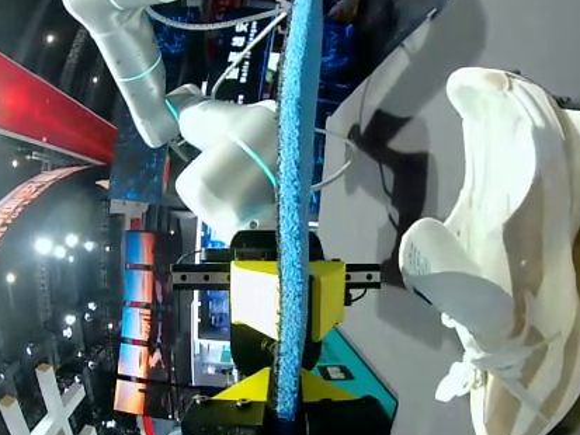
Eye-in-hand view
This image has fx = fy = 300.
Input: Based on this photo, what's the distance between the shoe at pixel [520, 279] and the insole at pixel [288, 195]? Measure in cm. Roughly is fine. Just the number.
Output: 13
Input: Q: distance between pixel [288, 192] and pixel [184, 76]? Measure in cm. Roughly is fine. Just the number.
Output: 279
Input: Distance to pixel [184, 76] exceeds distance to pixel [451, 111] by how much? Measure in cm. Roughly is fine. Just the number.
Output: 202
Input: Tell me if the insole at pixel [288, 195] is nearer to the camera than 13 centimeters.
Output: yes
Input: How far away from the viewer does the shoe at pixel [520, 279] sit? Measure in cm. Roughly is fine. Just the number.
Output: 12
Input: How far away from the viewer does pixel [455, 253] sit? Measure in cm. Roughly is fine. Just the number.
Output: 16
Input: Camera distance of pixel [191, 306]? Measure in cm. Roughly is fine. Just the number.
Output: 534
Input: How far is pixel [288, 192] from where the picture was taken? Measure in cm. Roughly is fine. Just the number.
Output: 7
